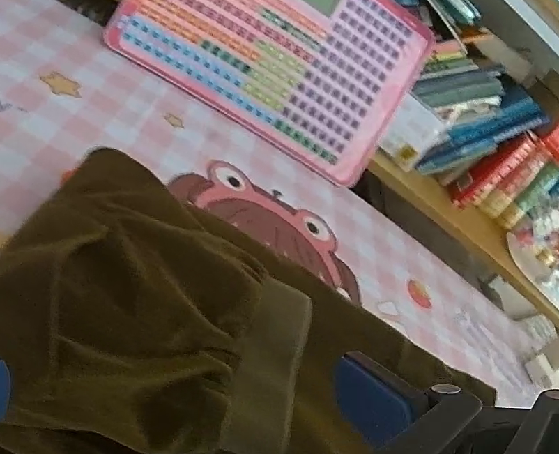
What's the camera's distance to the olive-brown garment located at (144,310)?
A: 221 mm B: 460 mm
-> A
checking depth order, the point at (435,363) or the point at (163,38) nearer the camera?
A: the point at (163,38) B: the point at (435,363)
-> B
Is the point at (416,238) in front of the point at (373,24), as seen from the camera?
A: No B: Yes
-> A
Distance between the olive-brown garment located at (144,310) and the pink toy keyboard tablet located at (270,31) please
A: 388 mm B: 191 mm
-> A
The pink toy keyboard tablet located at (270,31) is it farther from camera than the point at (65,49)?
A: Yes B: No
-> A
